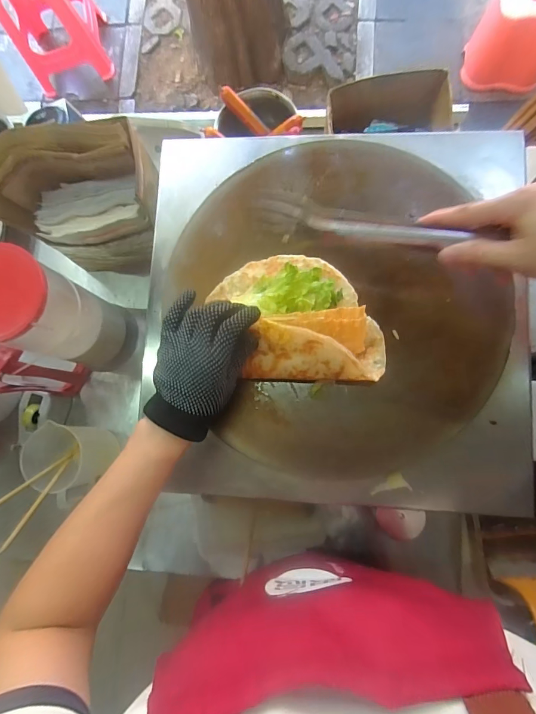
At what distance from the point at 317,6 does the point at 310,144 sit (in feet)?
7.348

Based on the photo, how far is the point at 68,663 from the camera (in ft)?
0.899

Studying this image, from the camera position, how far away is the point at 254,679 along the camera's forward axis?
218mm

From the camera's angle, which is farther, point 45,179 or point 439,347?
point 45,179

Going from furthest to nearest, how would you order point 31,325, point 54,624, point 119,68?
1. point 119,68
2. point 31,325
3. point 54,624

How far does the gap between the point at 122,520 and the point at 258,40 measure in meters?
2.143

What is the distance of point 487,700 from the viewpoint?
0.193 meters

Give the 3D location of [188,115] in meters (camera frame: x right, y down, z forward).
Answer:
(-0.119, -0.365, 0.585)

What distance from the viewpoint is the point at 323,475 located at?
39.5cm

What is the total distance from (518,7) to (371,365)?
2.108 meters

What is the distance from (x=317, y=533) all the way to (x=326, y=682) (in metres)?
0.341

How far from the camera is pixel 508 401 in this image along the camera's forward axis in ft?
1.361

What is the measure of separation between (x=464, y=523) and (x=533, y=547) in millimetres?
97

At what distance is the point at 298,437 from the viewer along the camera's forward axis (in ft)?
1.320

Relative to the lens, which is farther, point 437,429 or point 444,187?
point 444,187

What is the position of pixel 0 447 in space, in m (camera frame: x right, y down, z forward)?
(-0.514, 0.176, 0.712)

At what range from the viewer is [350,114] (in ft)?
1.961

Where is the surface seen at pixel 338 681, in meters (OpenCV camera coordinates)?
(0.042, 0.194, 0.211)

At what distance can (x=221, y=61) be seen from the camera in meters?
1.883

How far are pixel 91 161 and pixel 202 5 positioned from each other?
5.624 ft

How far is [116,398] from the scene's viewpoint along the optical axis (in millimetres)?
652

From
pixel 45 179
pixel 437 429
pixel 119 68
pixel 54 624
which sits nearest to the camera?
pixel 54 624
